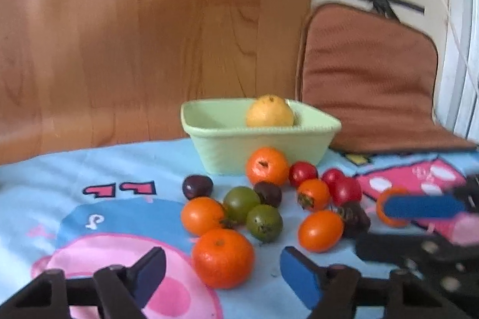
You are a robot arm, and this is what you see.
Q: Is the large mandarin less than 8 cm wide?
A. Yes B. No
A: A
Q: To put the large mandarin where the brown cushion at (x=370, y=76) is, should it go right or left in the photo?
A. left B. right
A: B
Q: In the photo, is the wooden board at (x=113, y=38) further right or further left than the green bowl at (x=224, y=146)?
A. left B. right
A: A
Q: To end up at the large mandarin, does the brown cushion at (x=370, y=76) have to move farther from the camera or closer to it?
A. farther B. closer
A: B
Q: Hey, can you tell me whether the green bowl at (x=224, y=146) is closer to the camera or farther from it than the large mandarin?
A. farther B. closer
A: A
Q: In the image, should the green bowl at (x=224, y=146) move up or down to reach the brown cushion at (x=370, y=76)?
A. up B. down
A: A
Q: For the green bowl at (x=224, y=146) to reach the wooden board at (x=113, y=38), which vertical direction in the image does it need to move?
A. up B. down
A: A
